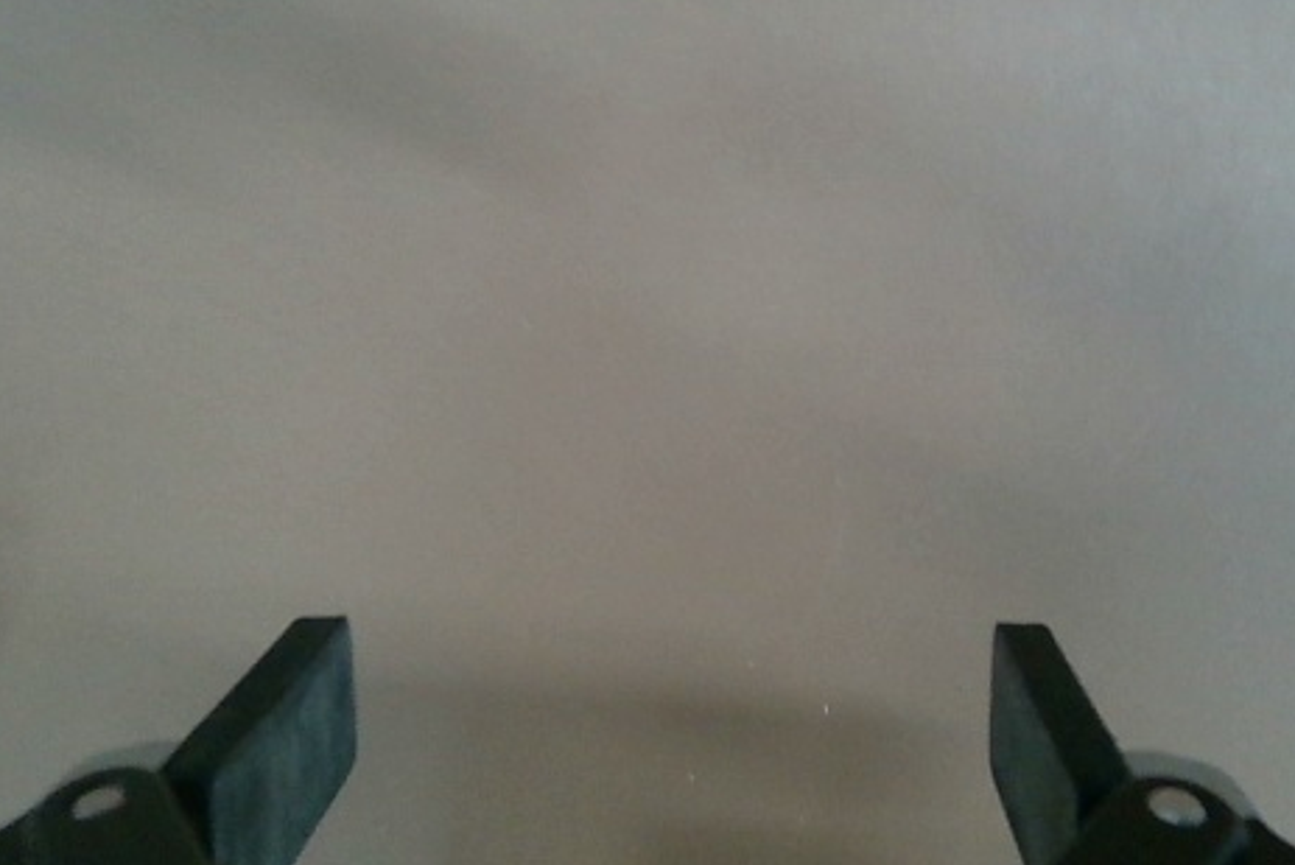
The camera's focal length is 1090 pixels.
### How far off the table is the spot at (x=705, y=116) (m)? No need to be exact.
Roughly 0.00 m

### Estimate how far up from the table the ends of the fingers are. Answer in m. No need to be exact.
Roughly 0.19 m

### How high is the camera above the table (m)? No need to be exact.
Roughly 0.33 m

